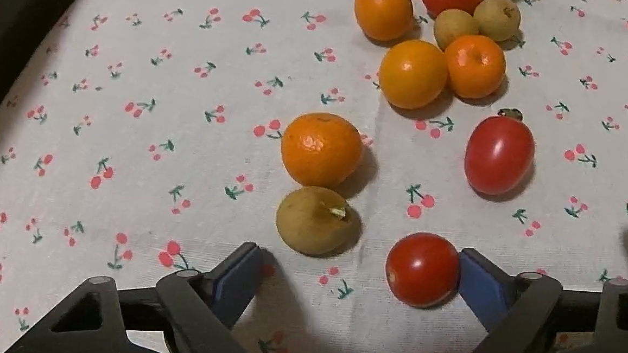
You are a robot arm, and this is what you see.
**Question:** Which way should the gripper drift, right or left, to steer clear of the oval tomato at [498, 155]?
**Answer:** Left

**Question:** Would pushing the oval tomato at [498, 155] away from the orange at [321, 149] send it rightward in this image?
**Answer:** Yes

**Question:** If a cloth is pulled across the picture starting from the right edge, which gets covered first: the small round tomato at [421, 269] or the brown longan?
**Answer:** The small round tomato

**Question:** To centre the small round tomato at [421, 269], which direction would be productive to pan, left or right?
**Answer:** Right

